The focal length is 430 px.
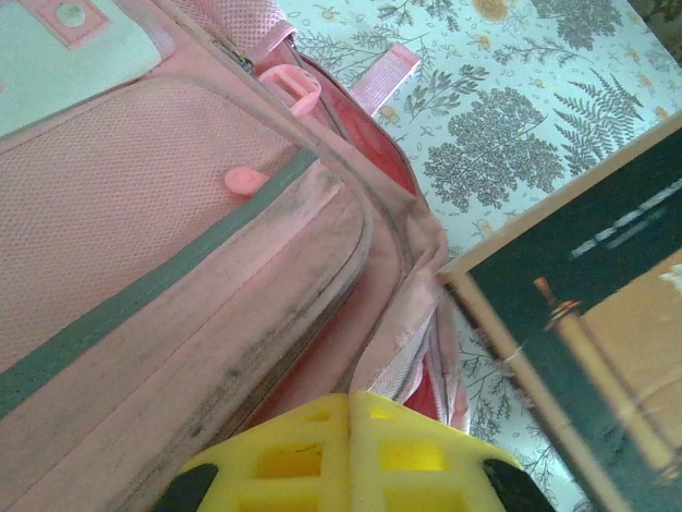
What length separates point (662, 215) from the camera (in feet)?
0.53

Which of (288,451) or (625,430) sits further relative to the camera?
(625,430)

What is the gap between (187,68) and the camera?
8.13 inches

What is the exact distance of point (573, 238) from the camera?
0.525 ft

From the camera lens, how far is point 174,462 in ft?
0.45

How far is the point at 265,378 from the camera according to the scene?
0.16 meters

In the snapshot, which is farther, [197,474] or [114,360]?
[114,360]

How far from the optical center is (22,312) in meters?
0.15

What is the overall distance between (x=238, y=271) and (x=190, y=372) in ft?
0.14

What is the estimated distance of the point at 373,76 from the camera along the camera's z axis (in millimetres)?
340

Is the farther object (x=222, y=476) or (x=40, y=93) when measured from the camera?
(x=40, y=93)

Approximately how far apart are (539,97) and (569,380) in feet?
1.08

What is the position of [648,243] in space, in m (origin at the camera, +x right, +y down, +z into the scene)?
(0.117, -0.005, 0.159)

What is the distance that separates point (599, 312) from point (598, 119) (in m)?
0.34

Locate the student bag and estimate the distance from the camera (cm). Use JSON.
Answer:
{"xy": [153, 215], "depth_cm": 17.2}

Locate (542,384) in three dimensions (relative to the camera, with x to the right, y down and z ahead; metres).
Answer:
(0.073, 0.047, 0.153)

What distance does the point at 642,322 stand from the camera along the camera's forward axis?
15.6cm

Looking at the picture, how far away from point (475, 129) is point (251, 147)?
0.23 m
